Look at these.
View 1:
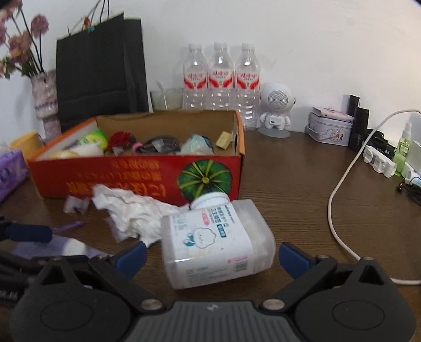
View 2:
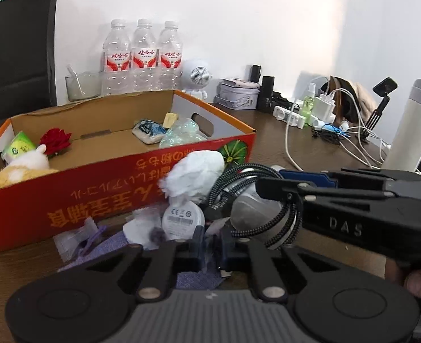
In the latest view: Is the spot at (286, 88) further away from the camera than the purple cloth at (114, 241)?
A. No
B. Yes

B

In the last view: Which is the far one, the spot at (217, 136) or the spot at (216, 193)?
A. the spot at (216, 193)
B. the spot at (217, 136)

B

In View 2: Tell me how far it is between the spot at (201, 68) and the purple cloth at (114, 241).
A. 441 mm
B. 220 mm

A

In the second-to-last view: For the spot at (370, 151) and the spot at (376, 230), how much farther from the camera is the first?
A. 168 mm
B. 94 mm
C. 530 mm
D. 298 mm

A

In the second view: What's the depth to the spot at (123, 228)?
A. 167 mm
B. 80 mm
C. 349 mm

A

